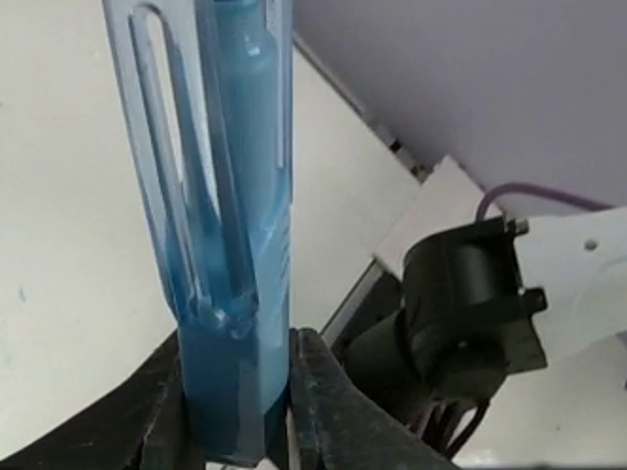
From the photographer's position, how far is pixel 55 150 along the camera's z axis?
1.441 ft

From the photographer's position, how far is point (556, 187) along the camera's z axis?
2.268 feet

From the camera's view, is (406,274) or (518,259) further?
(406,274)

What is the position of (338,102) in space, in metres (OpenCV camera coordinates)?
(0.022, -0.116, 0.658)

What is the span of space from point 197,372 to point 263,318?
0.58 inches

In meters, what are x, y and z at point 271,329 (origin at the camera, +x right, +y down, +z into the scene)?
(-0.006, 0.013, 0.098)

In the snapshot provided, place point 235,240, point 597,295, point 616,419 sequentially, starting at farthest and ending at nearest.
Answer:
point 616,419 > point 597,295 > point 235,240

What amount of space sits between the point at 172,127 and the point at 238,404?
4.6cm

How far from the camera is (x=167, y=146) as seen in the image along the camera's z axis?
0.078 meters

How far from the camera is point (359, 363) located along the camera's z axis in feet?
1.507

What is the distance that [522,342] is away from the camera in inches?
15.04

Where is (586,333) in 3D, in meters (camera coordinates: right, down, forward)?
(0.139, 0.050, 0.382)

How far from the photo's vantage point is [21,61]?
45.7 centimetres

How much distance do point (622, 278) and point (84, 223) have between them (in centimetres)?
29.1

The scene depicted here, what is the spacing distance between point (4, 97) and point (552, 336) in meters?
0.339

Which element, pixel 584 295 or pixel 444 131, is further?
pixel 444 131

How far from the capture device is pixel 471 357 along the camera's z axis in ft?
1.262

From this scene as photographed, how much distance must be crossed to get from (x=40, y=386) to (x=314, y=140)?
32.1 cm

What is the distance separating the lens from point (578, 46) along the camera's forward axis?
0.623 meters

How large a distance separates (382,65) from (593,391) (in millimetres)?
355

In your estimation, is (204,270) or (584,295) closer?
(204,270)

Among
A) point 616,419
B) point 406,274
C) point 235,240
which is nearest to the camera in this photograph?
point 235,240

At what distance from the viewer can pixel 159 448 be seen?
3.35 inches
